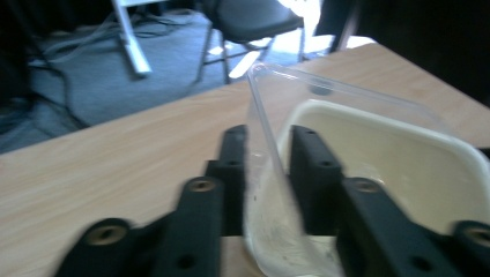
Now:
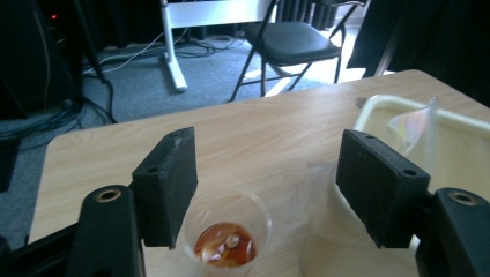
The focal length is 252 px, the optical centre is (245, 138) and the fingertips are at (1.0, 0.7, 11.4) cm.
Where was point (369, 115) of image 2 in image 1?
[298, 120]
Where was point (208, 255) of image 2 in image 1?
out of view
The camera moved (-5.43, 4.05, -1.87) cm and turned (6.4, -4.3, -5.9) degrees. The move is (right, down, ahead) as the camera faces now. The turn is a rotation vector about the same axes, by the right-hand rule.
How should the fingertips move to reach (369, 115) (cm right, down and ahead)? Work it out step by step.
In image 1: (298, 120)
Lens distortion: small
Without the rotation = (298, 120) rotated by (-6.4, 4.3, 5.9) degrees = (318, 155)
Disparity in x = 318 − 369 = -51 px
Pixels from centre = 318 − 245 = 73 px
Depth = (focal length × move right − pixels from centre × move ahead) / disparity = (252 × (-5.43) − 73 × (-1.87)) / (-51) = (-1368.36 − (-136.51)) / (-51) = -1231.85 / (-51) = 24.2 cm
Right of the camera = (x − centre x) × depth / focal length = (369 − 245) × 24.2 / 252 = 11.9 cm
Down from the camera = (y − centre y) × depth / focal length = (115 − 138) × 24.2 / 252 = -2.2 cm
Offset = (right, down, depth) − fingertips = (11.9, -2.2, 24.2) − (1.0, 0.7, 11.4) = (10.9, -2.9, 12.8) cm
Between the fingers? no
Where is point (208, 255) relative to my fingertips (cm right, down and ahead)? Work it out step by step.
In image 1: out of view, so can't triangulate
Depth by eye ≈ 22.2 cm
Right of the camera = (x − centre x) × depth / focal length = (208 − 245) × 22.2 / 252 = -3.3 cm
Down from the camera = (y − centre y) × depth / focal length = (255 − 138) × 22.2 / 252 = 10.3 cm
Offset = (right, down, depth) − fingertips = (-3.3, 10.3, 22.2) − (1.0, 0.7, 11.4) = (-4.3, 9.6, 10.8) cm
Between the fingers? no
